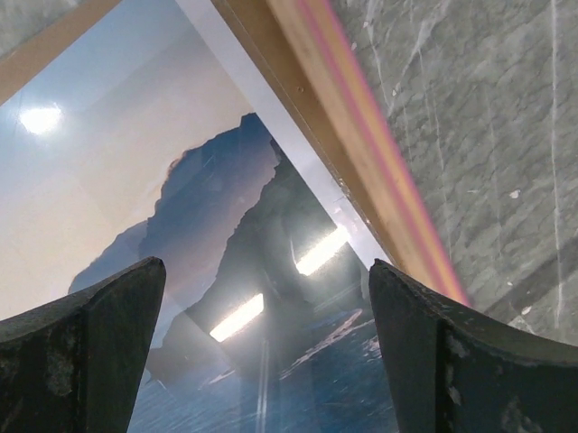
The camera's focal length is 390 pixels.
which one is more distant pixel (478, 368) or pixel (372, 146) Answer: pixel (372, 146)
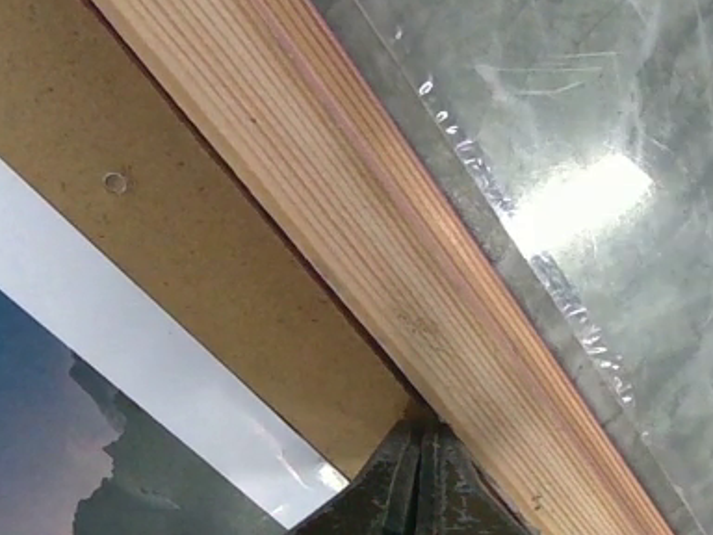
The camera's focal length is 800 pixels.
which one is more distant pixel (77, 90) or pixel (311, 418) Answer: pixel (311, 418)
